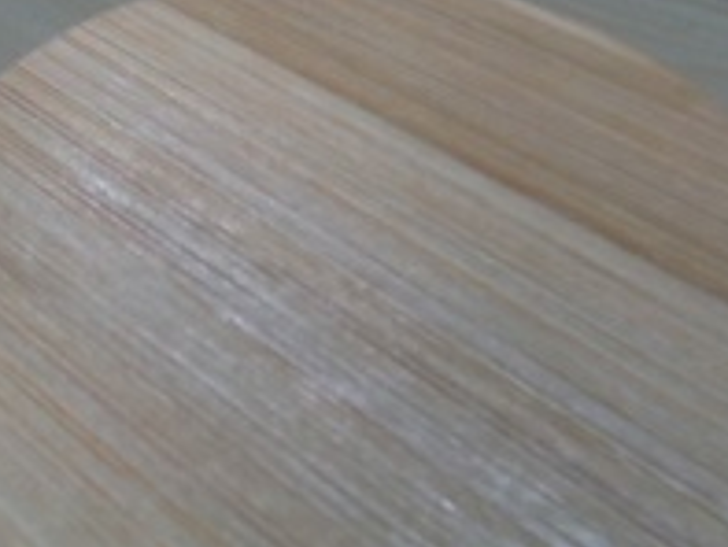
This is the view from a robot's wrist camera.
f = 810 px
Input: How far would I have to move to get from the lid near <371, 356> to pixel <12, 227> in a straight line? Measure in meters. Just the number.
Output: 0.036
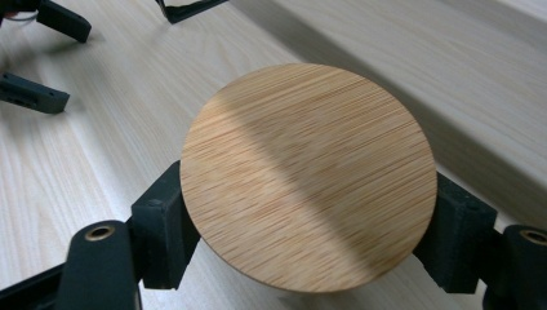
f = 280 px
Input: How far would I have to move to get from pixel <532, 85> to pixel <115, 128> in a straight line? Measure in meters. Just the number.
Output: 0.347
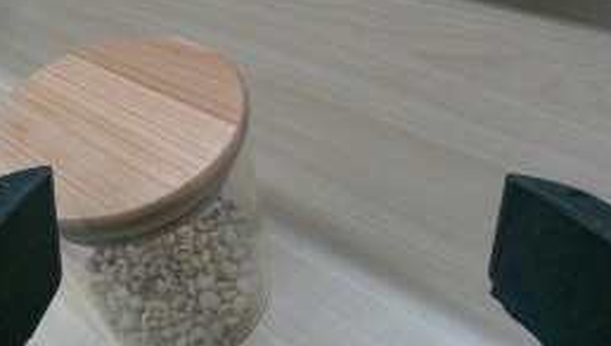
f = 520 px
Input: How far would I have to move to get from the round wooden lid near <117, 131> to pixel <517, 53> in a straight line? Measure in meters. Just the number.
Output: 0.219
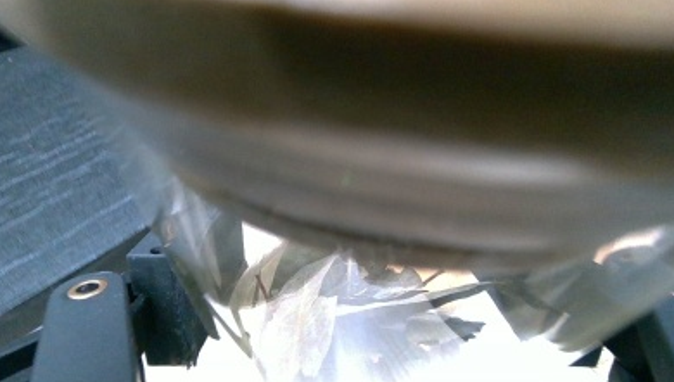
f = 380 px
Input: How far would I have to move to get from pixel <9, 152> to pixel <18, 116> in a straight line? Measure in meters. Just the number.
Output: 0.032
